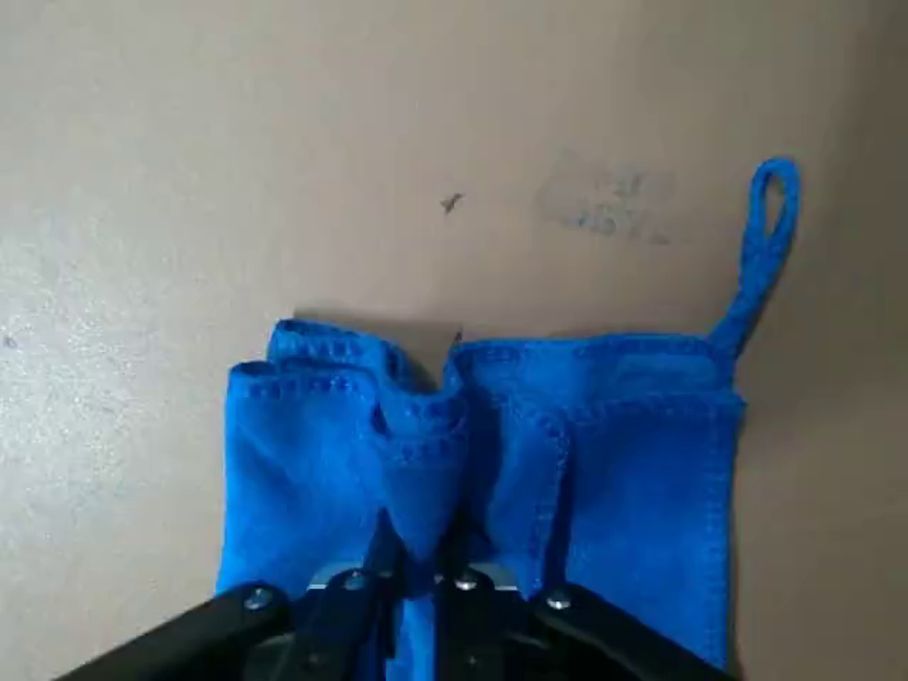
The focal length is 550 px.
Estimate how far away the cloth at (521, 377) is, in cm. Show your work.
Physical size: about 12.6 cm
Edges: (271, 340), (741, 411)
Apparent size = sqrt((741 - 271)^2 + (411 - 340)^2) = 475 px
Depth = focal length * physical size / apparent size = 550 * 12.6 / 475 = 14.6 cm
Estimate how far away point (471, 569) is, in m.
0.116
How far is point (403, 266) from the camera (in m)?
0.142
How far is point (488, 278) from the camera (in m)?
0.144
